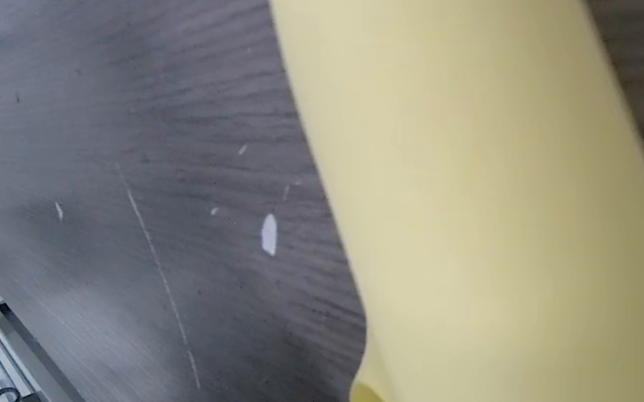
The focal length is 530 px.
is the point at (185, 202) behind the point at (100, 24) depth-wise no
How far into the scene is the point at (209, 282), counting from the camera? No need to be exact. The camera is separated from the point at (209, 282) by 148 mm.
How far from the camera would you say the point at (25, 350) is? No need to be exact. In this image, the depth of the point at (25, 350) is roughly 467 mm.
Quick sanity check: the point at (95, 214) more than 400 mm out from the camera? no
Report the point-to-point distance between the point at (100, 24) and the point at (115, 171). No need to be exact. The real-world distance between the point at (100, 24) and the point at (115, 171) is approximately 45 mm.
